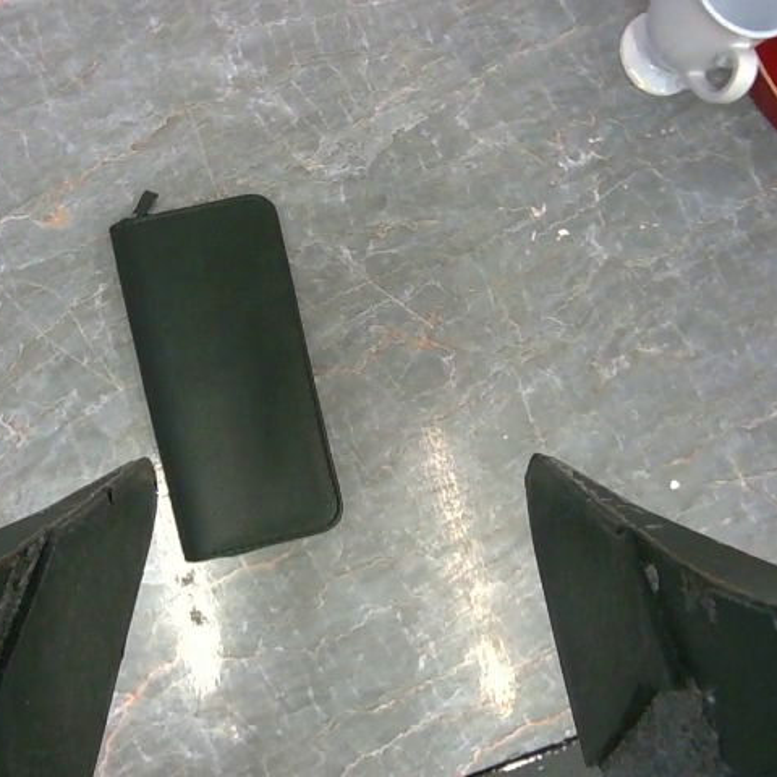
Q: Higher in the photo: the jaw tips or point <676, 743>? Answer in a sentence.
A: The jaw tips are higher in the photo.
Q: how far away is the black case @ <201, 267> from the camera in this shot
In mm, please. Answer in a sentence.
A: It's 403 millimetres away.
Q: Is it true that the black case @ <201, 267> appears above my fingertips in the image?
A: Yes.
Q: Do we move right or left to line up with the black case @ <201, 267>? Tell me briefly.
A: Confirmed: left.
